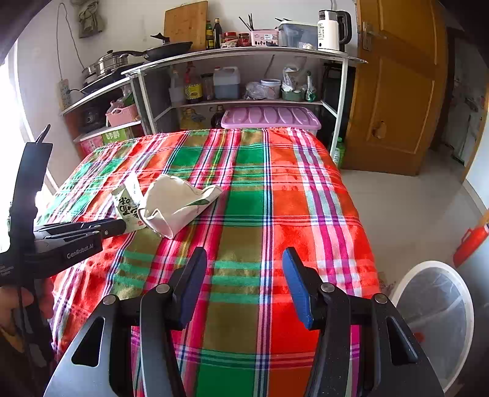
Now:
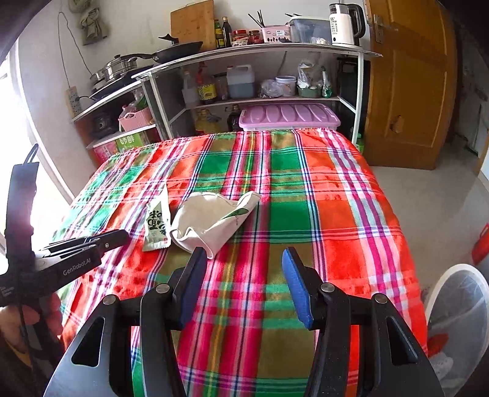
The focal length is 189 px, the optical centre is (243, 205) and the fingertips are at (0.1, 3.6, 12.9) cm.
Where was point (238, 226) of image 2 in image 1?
[199, 212]
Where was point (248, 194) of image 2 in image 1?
[212, 187]
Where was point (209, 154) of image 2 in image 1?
[182, 148]
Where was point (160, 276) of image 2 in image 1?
[127, 252]
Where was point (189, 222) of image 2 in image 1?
[156, 204]
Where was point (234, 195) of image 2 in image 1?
[199, 184]
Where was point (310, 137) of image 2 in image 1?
[279, 135]
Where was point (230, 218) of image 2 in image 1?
[193, 207]
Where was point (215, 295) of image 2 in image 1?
[170, 268]
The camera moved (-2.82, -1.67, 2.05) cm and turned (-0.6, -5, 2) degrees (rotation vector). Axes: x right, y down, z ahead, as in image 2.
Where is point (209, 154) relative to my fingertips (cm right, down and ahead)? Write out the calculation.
Match in image 1: (182, 148)
Lens distortion: too large to triangulate
Estimated depth ≈ 30.3 cm
Right of the camera ≈ -5.6 cm
Down from the camera ≈ -8.6 cm
Offset = (right, down, depth) − fingertips = (-5.6, -8.6, 30.3) − (0.1, 3.6, 12.9) = (-5.7, -12.2, 17.4) cm
Is that point where the fingertips would close? no
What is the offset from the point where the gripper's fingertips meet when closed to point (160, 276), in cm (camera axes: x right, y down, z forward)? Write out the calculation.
Match in image 1: (127, 252)
Lens distortion: large, but it mostly cancels out here
Without the rotation = (127, 252) rotated by (0.6, 5, -2) degrees = (150, 251)
Parallax in y = 251 − 276 = -25 px
Pixels from centre = 251 − 205 = 46 px
Depth = (focal length × move down − pixels from centre × move ahead) ÷ parallax = (189 × (-1.67) − 46 × 2.05) ÷ (-25) = (-315.63 − 94.3) ÷ (-25) = -409.93 ÷ (-25) = 16.4 cm
Right of the camera ≈ -8.1 cm
Down from the camera ≈ 6.9 cm
Offset = (right, down, depth) − fingertips = (-8.1, 6.9, 16.4) − (0.1, 3.6, 12.9) = (-8.2, 3.3, 3.5) cm
Is that point where the fingertips would close? no
